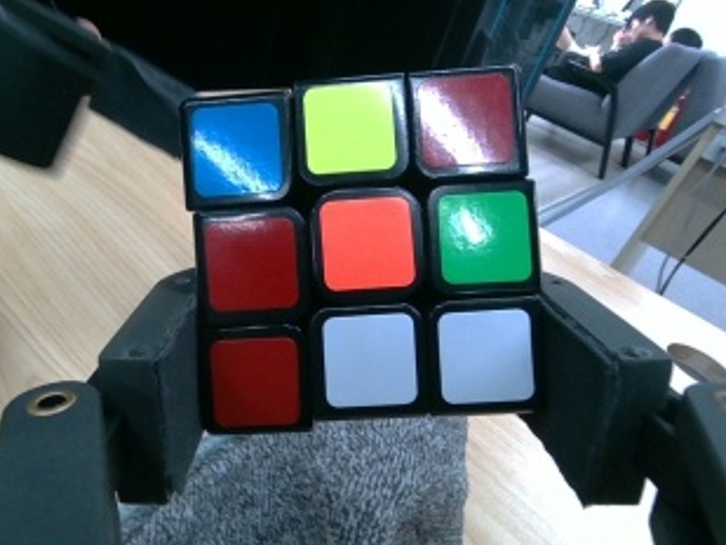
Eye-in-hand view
Operator: I'd like the distance from the camera to point (x=407, y=257). [m] Round it. Digits only.
Robot: 0.08
Operator: I'd like the distance from the camera to point (x=379, y=355). [m] Round it. Digits only.
Robot: 0.08
Operator: I'd like the distance from the camera to point (x=720, y=297). [m] Round it. Digits only.
Robot: 1.53
Operator: I'd like the distance from the camera to point (x=245, y=325). [m] Round it. Digits only.
Robot: 0.08
Operator: I'd like the distance from the camera to point (x=567, y=395). [m] Round it. Digits only.
Robot: 0.08
